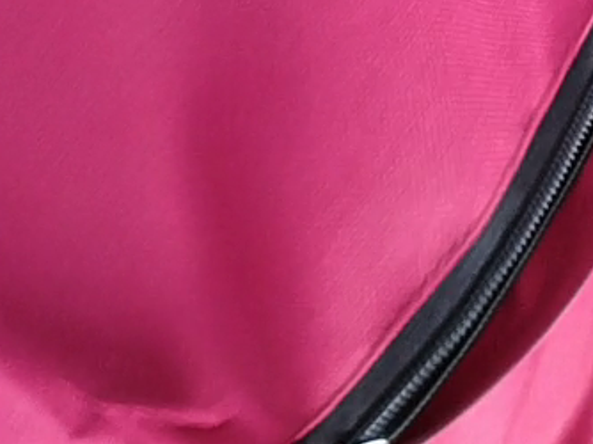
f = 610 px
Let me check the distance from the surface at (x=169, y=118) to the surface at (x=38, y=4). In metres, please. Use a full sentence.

A straight line from the surface at (x=169, y=118) to the surface at (x=38, y=4) would be 0.033 metres long.

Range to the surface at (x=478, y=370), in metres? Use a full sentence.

From where the picture was taken, the surface at (x=478, y=370) is about 0.122 metres away.

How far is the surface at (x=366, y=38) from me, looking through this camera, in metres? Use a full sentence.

Along the camera's viewing axis, the surface at (x=366, y=38) is 0.105 metres out.

